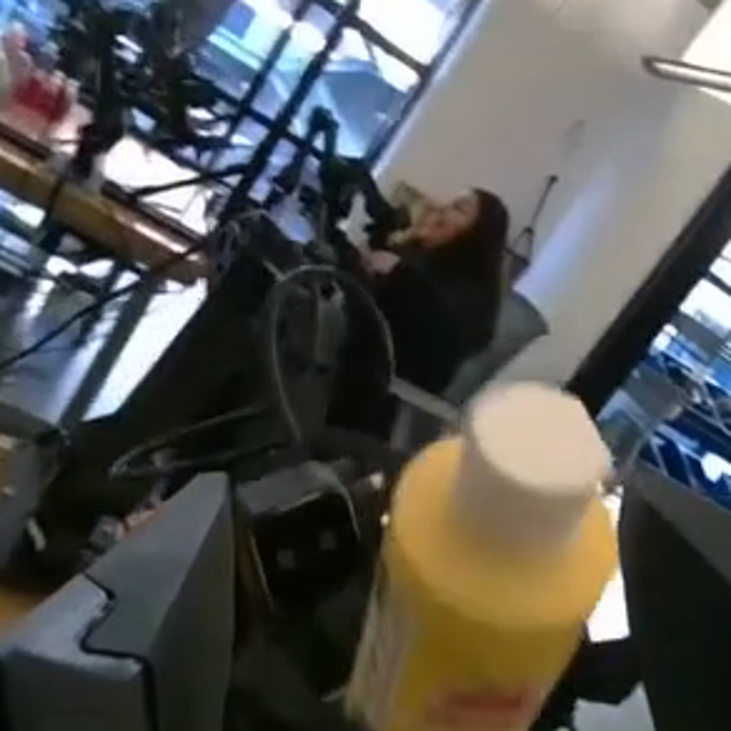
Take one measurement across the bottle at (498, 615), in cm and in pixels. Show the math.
Actual size ~ 4.3 cm
Edge pixels: (381, 557), (571, 652)
Size in the image = sqrt((571 - 381)**2 + (652 - 557)**2) = 212 px
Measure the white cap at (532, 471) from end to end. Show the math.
Actual size ~ 2.9 cm
Edge pixels: (519, 539), (549, 387)
Size in the image = sqrt((549 - 519)**2 + (539 - 387)**2) = 155 px
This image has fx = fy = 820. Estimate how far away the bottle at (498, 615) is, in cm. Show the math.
Distance = focal length * actual size / size in the image = 820 * 4.3 / 212 = 16.6 cm
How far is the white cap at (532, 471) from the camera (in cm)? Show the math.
Distance = focal length * actual size / size in the image = 820 * 2.9 / 155 = 15.3 cm
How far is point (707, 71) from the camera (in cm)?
407.4
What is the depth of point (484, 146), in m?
4.59
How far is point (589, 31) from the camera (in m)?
4.44
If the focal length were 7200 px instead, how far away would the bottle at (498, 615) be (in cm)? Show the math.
Distance = focal length * actual size / size in the image = 7200 * 4.3 / 212 = 146.0 cm
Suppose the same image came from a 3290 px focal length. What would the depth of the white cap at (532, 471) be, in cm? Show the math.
Distance = focal length * actual size / size in the image = 3290 * 2.9 / 155 = 61.6 cm
